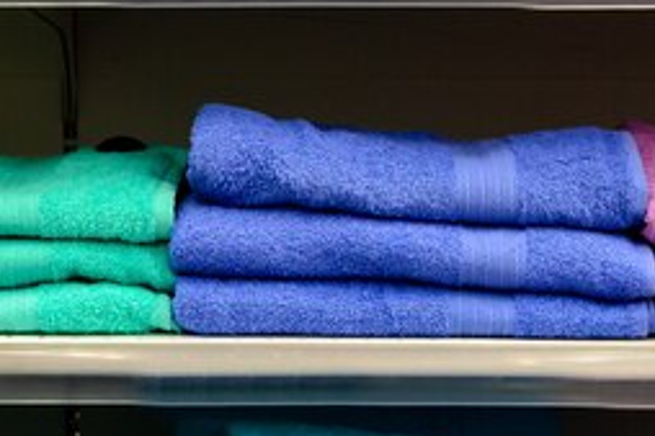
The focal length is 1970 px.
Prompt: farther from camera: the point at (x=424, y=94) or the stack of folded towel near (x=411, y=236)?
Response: the point at (x=424, y=94)

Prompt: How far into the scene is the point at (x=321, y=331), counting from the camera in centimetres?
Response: 144 centimeters

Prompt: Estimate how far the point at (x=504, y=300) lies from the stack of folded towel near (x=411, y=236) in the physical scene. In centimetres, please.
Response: 8 centimeters

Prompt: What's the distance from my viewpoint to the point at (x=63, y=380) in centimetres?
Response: 142 centimeters

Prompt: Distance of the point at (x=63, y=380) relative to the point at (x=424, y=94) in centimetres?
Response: 49 centimeters

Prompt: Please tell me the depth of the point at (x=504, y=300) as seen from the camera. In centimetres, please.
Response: 144 centimeters

